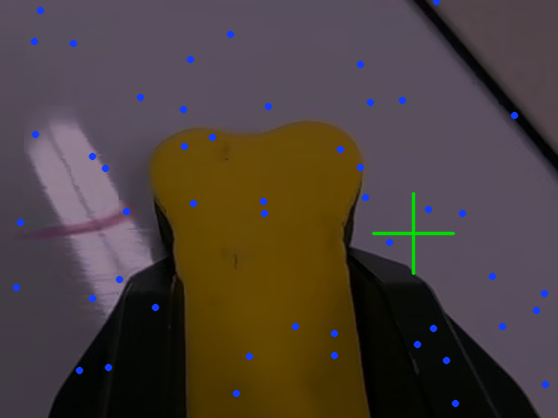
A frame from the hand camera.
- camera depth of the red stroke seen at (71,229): 10.9 centimetres
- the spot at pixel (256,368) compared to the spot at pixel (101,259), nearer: the spot at pixel (256,368)
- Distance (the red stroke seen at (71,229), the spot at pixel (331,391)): 5.8 centimetres
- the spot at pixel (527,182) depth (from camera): 13.3 centimetres
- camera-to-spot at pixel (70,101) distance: 11.9 centimetres
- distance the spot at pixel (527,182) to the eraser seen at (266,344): 7.8 centimetres
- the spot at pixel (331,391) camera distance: 8.3 centimetres
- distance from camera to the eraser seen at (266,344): 8.5 centimetres
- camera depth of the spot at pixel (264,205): 9.8 centimetres
